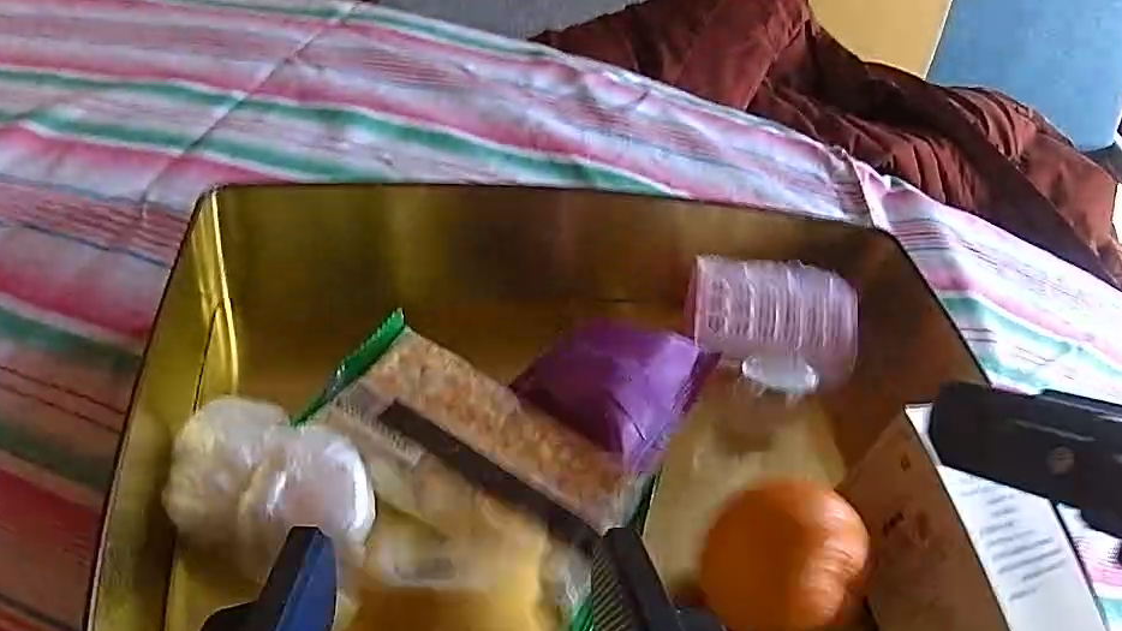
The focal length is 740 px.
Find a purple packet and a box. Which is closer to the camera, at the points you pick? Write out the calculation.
Purple packet: pixel (621, 385), depth ≈ 21.5 cm
Box: pixel (982, 602), depth ≈ 15.7 cm
Comparison: 15.7 < 21.5
Closer to the camera: box
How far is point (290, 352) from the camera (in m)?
0.260
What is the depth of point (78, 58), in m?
0.394
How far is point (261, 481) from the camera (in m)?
0.178
